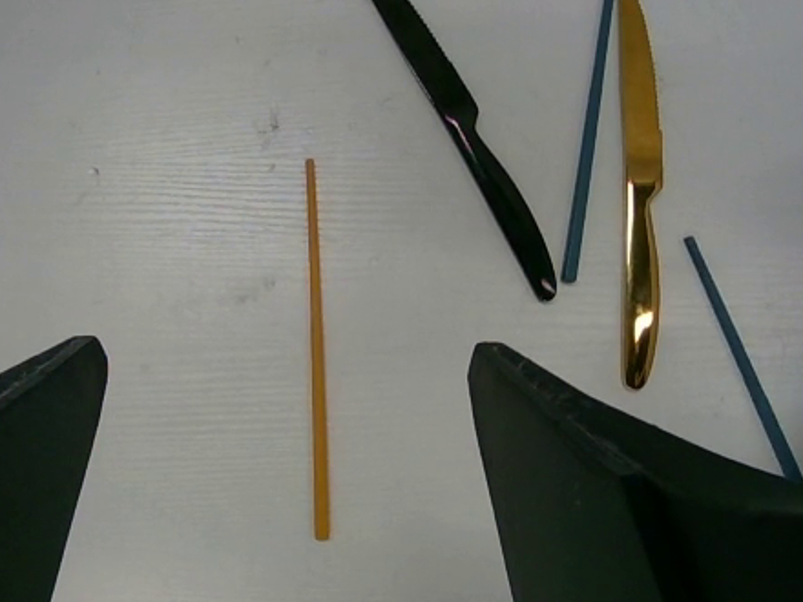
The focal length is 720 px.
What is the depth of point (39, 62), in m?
0.380
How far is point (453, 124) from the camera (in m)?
0.365
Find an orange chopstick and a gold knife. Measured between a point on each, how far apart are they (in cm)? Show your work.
Orange chopstick: at (314, 318), depth ≈ 35.7 cm
Gold knife: at (637, 172), depth ≈ 35.9 cm
Difference across the image ≈ 17.9 cm
Depth difference = 35.9 − 35.7 = 0.2 cm
Distance = √(difference across the image² + depth difference²) = √(17.9² + 0.2²) = 17.9 cm
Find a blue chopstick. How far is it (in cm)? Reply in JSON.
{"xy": [590, 110], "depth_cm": 36.5}
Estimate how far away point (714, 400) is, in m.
0.347
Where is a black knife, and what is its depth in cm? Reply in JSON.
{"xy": [451, 126], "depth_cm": 36.5}
